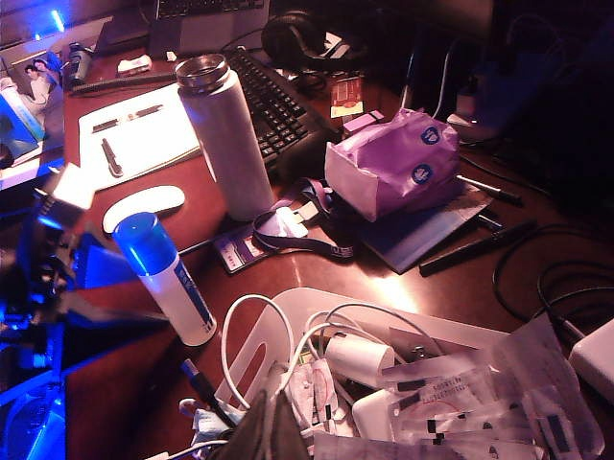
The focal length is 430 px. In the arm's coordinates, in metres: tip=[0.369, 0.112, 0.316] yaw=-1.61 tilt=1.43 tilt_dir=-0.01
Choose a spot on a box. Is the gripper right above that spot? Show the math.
Box: at (292, 315)
Where the gripper would land: below the picture
Offset right in the picture ≈ -0.043 m
Offset up in the picture ≈ 0.176 m
Picture right, in the arm's axes = (cos(yaw), sin(yaw)) = (cos(-1.61), sin(-1.61)) = (-0.039, -0.999)
Picture up, in the arm's axes = (-sin(yaw), cos(yaw)) = (0.999, -0.039)
Move = offset right × picture right + offset up × picture up = -0.043 × (-0.039, -0.999) + 0.176 × (0.999, -0.039) = (0.178, 0.036) m
Goal = tip + move = (0.369, 0.112) + (0.178, 0.036) = (0.547, 0.148) m
Length of the move = √(0.178² + 0.036²) = 0.182 m
Lined up (within 0.02 m)? 0.182 ≥ 0.02, so no
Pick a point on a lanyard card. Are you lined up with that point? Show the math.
Lanyard card: at (246, 249)
Where the gripper would land: below the picture
Offset right in the picture ≈ -0.122 m
Offset up in the picture ≈ 0.336 m
Picture right, in the arm's axes = (cos(yaw), sin(yaw)) = (cos(-1.61), sin(-1.61)) = (-0.039, -0.999)
Picture up, in the arm's axes = (-sin(yaw), cos(yaw)) = (0.999, -0.039)
Move = offset right × picture right + offset up × picture up = -0.122 × (-0.039, -0.999) + 0.336 × (0.999, -0.039) = (0.340, 0.109) m
Goal = tip + move = (0.369, 0.112) + (0.340, 0.109) = (0.709, 0.221) m
Length of the move = √(0.340² + 0.109²) = 0.357 m
Lined up (within 0.02 m)? 0.357 ≥ 0.02, so no
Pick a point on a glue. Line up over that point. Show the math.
Glue: at (172, 282)
Where the gripper would land: below the picture
Offset right in the picture ≈ -0.148 m
Offset up in the picture ≈ 0.210 m
Picture right, in the arm's axes = (cos(yaw), sin(yaw)) = (cos(-1.61), sin(-1.61)) = (-0.039, -0.999)
Picture up, in the arm's axes = (-sin(yaw), cos(yaw)) = (0.999, -0.039)
Move = offset right × picture right + offset up × picture up = -0.148 × (-0.039, -0.999) + 0.210 × (0.999, -0.039) = (0.216, 0.140) m
Goal = tip + move = (0.369, 0.112) + (0.216, 0.140) = (0.585, 0.252) m
Length of the move = √(0.216² + 0.140²) = 0.257 m
Lined up already (within 0.02 m)? 0.257 ≥ 0.02, so no
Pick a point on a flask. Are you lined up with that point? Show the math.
Flask: at (225, 134)
Where the gripper would land: below the picture
Offset right in the picture ≈ -0.117 m
Offset up in the picture ≈ 0.382 m
Picture right, in the arm's axes = (cos(yaw), sin(yaw)) = (cos(-1.61), sin(-1.61)) = (-0.039, -0.999)
Picture up, in the arm's axes = (-sin(yaw), cos(yaw)) = (0.999, -0.039)
Move = offset right × picture right + offset up × picture up = -0.117 × (-0.039, -0.999) + 0.382 × (0.999, -0.039) = (0.386, 0.102) m
Goal = tip + move = (0.369, 0.112) + (0.386, 0.102) = (0.755, 0.214) m
Length of the move = √(0.386² + 0.102²) = 0.399 m
Lined up (within 0.02 m)? 0.399 ≥ 0.02, so no
